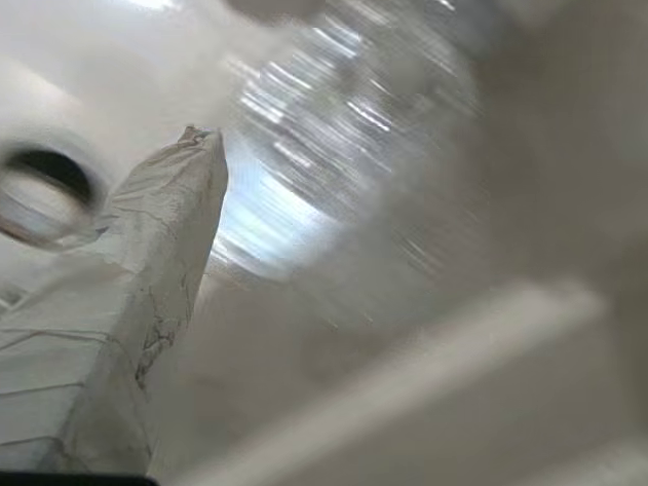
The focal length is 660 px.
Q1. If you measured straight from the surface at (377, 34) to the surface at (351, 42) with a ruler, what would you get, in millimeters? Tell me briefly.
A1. The estimated distance from the surface at (351, 42) to the surface at (377, 34) is 11 millimeters.

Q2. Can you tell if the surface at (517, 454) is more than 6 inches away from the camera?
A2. yes

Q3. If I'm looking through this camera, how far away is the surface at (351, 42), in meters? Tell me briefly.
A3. The camera is separated from the surface at (351, 42) by 0.269 meters.

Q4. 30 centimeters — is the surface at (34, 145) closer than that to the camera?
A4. no

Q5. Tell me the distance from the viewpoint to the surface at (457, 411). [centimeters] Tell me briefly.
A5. The distance from the camera to the surface at (457, 411) is 21.9 centimeters.

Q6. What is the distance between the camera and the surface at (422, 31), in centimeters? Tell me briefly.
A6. The range from the camera to the surface at (422, 31) is 26.2 centimeters.

